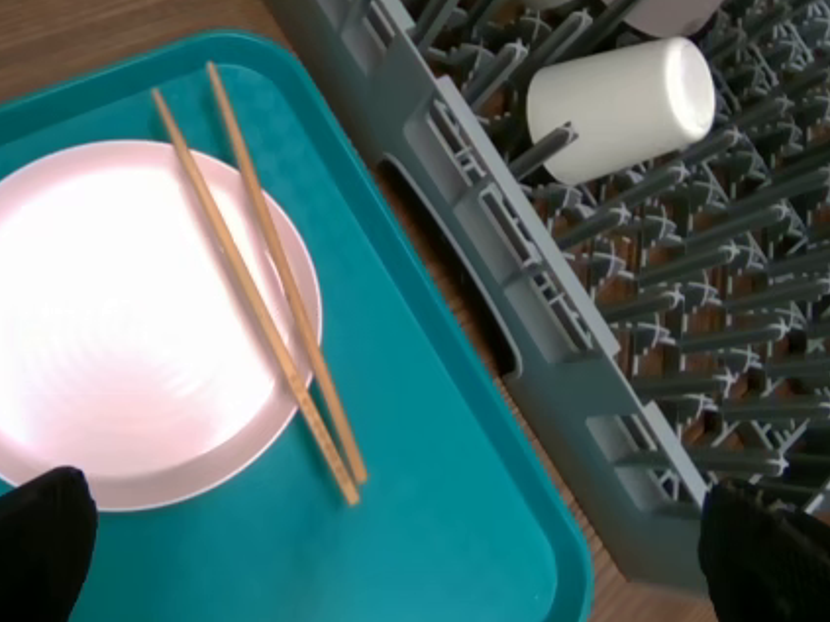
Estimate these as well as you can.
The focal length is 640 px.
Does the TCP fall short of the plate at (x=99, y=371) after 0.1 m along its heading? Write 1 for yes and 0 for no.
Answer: 1
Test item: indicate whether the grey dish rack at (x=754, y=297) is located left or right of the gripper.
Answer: Right.
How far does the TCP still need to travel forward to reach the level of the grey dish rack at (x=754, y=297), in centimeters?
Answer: Looks like 31 cm.
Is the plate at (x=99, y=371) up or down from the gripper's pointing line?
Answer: For pointing at the plate at (x=99, y=371), the required vertical shift in the end effector's frame is down.
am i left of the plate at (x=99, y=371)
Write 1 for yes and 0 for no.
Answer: 0
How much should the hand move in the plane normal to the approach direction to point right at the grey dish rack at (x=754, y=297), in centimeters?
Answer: Move the gripper 24 cm to the right and 13 cm down.
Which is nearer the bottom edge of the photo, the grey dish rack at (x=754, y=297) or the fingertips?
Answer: The fingertips are nearer the bottom of the photo than the grey dish rack at (x=754, y=297).
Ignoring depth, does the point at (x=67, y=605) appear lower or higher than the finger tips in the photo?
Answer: In the photo, the point at (x=67, y=605) appears lower than the finger tips.
